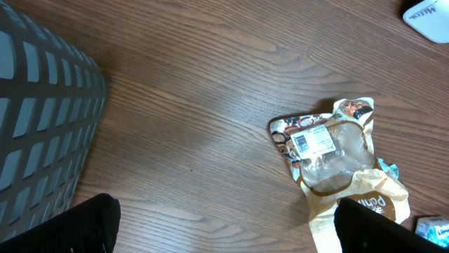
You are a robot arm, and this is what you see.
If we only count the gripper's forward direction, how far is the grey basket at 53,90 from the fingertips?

87 millimeters

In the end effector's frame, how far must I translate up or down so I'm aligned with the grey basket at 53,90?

Up: 25 millimeters

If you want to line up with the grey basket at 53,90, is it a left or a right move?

Left

